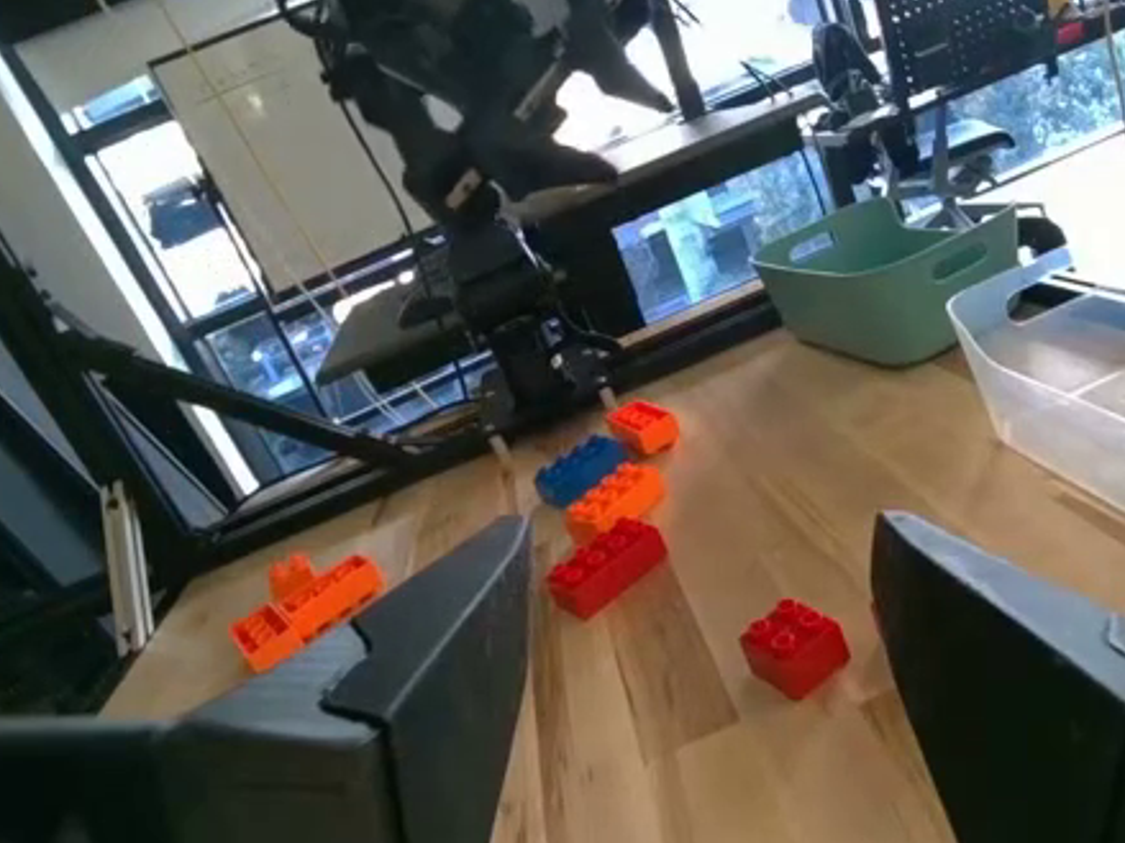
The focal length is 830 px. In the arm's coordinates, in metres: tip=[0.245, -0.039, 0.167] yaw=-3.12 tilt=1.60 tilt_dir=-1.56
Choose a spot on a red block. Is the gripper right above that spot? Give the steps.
Red block: at (798, 654)
Spot straight below the gripper: below the picture
Gap right in the picture ≈ 0.001 m
Gap up in the picture ≈ 0.191 m
Picture right, in the arm's axes = (cos(yaw), sin(yaw)) = (cos(-3.12), sin(-3.12)) = (-1.000, -0.022)
Picture up, in the arm's axes = (-sin(yaw), cos(yaw)) = (0.022, -1.000)
Move = gap right × picture right + gap up × picture up = 0.001 × (-1.000, -0.022) + 0.191 × (0.022, -1.000) = (0.003, -0.191) m
Target = tip + move = (0.245, -0.039) + (0.003, -0.191) = (0.248, -0.230) m
Length of the move = √(0.003² + (-0.191)²) = 0.191 m
Lined up (within 0.02 m)? 0.191 ≥ 0.02, so no
